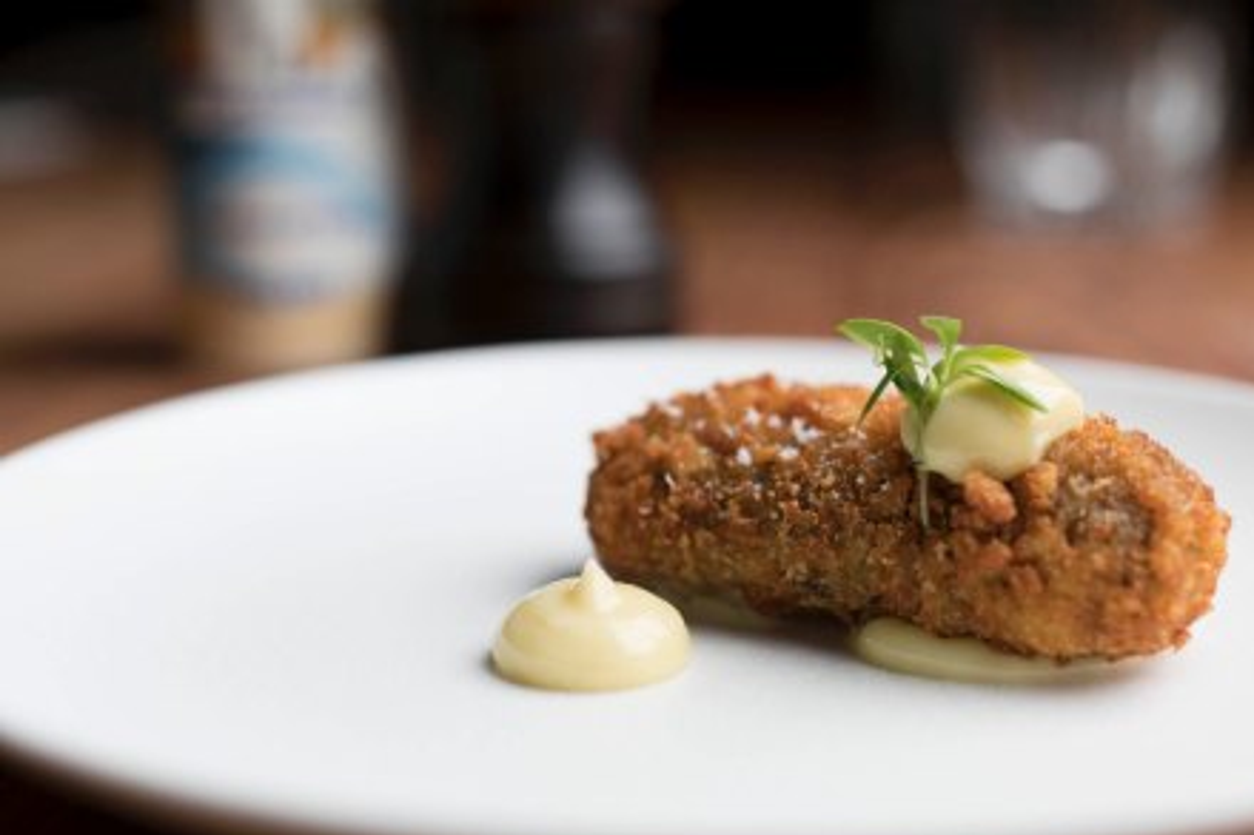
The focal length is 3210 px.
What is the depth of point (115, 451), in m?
0.450
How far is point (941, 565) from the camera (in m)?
0.399
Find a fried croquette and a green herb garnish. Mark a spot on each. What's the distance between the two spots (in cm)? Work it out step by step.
Fried croquette: at (870, 542), depth ≈ 40.8 cm
Green herb garnish: at (933, 374), depth ≈ 39.8 cm
Gap in the image plane ≈ 2.2 cm
Depth gap = 40.8 − 39.8 = 1.0 cm
Distance = √(gap in the image plane² + depth gap²) = √(2.2² + 1.0²) = 2.4 cm
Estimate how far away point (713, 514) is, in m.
0.421
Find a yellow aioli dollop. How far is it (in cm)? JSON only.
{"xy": [959, 656], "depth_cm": 39.5}
